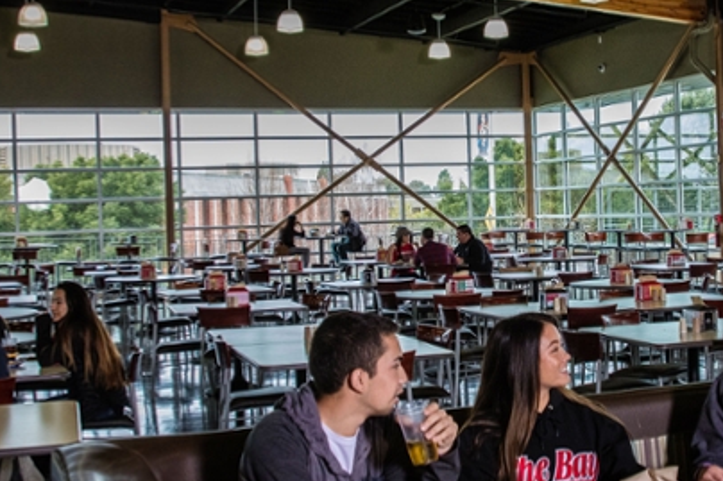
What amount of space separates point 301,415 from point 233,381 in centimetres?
465

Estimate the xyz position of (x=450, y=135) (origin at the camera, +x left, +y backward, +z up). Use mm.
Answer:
(-1569, -19477, 1854)

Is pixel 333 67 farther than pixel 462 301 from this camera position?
Yes

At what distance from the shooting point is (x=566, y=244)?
16267 millimetres

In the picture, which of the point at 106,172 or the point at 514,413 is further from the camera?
the point at 106,172

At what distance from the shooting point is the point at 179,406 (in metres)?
7.82

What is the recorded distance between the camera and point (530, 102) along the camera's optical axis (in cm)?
1979

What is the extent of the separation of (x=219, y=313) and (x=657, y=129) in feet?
36.2

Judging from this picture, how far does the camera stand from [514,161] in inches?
784

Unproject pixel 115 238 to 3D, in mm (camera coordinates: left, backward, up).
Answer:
(3803, -18251, 36)

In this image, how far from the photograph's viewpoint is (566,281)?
9662 millimetres

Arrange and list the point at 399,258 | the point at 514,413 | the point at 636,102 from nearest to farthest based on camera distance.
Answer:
the point at 514,413, the point at 399,258, the point at 636,102

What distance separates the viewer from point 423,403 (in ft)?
8.85

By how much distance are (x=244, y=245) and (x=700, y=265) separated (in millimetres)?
9834

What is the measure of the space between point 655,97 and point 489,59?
3.91 meters

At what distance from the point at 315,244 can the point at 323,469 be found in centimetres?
1661

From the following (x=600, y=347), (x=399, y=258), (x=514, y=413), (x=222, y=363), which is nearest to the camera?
(x=514, y=413)

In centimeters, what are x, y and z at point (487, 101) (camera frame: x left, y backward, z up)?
(-225, -1959, 248)

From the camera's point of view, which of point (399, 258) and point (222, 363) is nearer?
point (222, 363)

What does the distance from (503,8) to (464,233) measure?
6037 millimetres

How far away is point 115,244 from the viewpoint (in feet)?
59.8

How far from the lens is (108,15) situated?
58.2ft

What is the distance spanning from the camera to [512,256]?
13.7 metres
